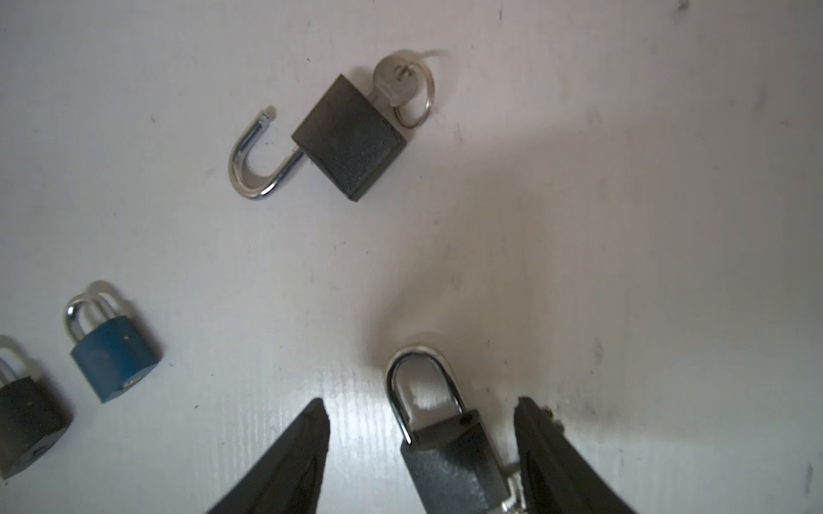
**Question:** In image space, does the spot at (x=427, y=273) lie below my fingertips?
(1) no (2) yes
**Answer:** (1)

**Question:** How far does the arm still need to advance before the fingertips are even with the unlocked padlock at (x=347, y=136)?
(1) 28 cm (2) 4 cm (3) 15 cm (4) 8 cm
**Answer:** (2)

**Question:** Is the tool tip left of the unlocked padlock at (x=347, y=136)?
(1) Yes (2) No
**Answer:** (2)

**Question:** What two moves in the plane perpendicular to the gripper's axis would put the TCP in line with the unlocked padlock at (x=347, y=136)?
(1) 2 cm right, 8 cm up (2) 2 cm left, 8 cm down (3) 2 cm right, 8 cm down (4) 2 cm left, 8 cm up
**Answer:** (4)

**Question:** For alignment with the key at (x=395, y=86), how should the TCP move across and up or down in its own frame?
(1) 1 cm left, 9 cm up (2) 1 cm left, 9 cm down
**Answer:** (1)

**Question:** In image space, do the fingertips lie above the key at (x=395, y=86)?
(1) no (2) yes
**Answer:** (1)

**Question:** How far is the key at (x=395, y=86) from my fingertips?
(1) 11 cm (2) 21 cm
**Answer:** (1)

